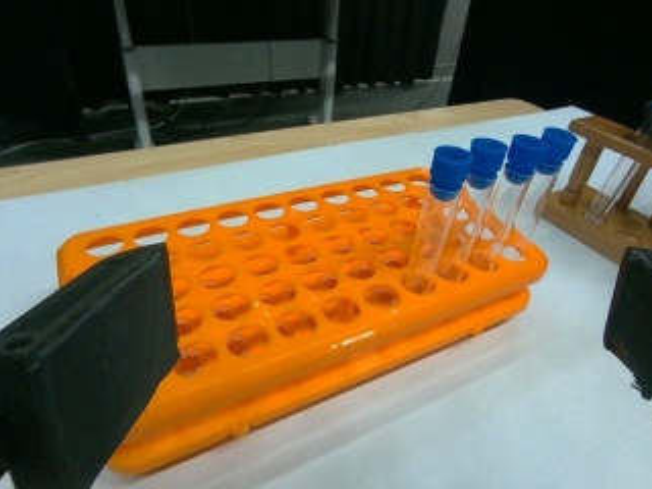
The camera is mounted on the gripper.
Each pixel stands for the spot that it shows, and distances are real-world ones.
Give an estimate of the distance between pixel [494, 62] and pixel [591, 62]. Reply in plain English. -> Roughly 0.35m in a straight line.
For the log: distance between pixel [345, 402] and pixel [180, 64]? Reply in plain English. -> roughly 1.62m
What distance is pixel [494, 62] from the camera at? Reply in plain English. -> About 1.38m.
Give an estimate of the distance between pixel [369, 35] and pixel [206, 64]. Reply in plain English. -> It comes to 1.04m.
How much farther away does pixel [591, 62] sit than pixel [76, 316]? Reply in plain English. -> Approximately 1.01m.
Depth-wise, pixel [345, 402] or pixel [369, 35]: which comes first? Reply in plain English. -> It's pixel [345, 402].
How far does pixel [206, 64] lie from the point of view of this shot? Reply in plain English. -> Around 1.61m.
